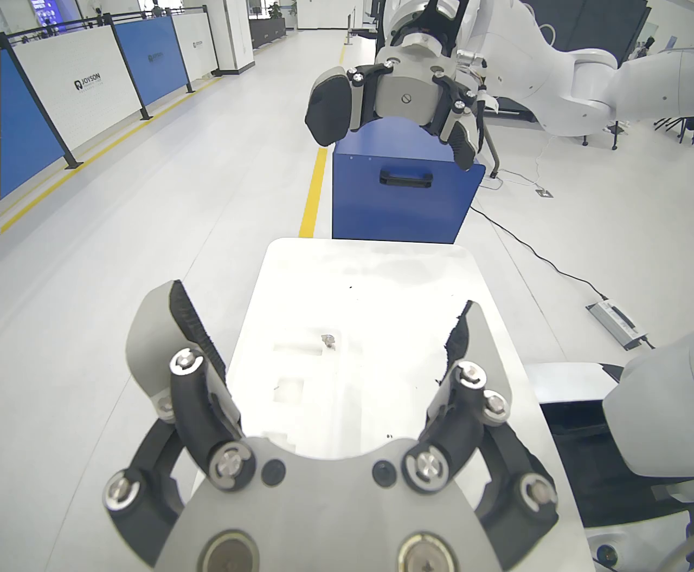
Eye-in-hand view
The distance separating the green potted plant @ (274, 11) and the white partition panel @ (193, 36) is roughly 2.943 m.
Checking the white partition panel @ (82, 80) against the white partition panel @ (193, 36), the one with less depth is the white partition panel @ (82, 80).
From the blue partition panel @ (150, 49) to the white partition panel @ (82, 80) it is 1.365 m.
